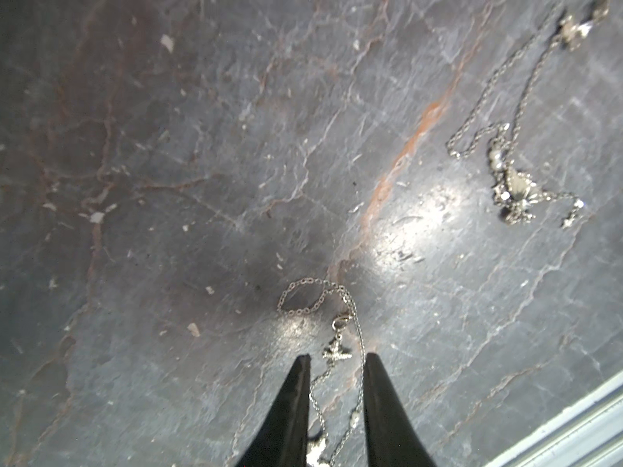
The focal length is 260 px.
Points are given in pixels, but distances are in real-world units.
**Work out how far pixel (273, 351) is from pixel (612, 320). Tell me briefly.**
6.4 inches or so.

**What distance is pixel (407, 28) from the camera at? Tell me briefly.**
It's about 3.4 inches away.

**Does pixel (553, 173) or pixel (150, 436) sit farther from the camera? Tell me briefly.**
It would be pixel (150, 436).

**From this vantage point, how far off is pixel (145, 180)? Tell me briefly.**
Maybe 4.0 inches.

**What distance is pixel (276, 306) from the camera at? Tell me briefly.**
Depth: 4.5 inches.

